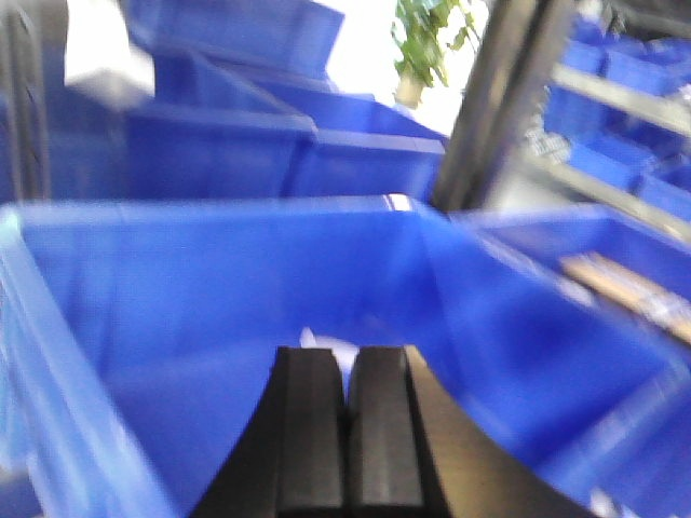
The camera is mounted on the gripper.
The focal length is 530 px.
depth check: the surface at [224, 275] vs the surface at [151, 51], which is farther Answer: surface at [151, 51]
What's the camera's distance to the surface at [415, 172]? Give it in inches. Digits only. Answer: 35.1
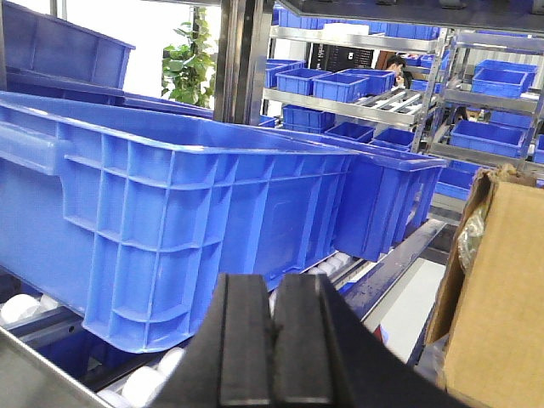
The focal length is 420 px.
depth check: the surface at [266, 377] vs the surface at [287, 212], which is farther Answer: surface at [287, 212]
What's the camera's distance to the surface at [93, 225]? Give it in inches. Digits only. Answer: 13.0
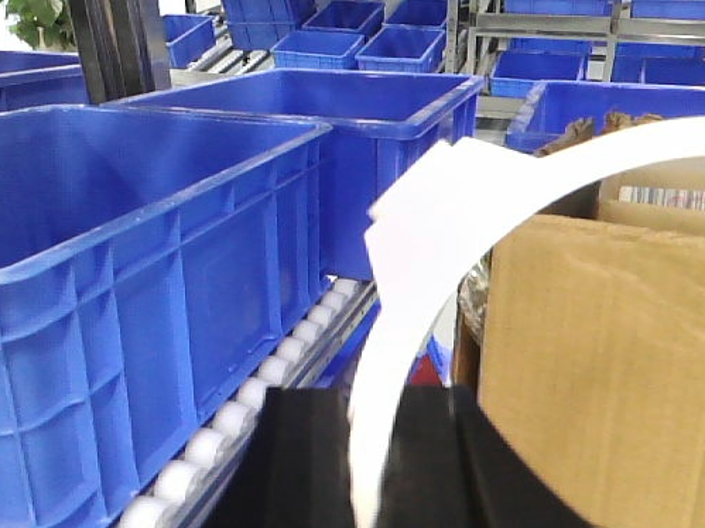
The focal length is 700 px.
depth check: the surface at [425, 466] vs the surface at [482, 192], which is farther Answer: surface at [482, 192]
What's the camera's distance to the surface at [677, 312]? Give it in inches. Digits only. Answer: 12.3
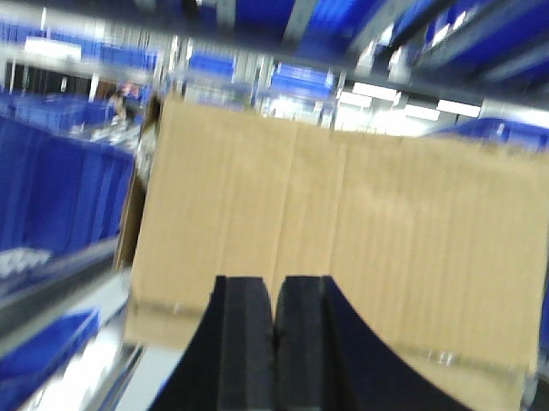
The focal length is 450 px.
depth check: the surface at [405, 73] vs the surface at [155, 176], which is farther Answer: surface at [405, 73]
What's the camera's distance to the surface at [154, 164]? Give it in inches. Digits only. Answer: 13.8
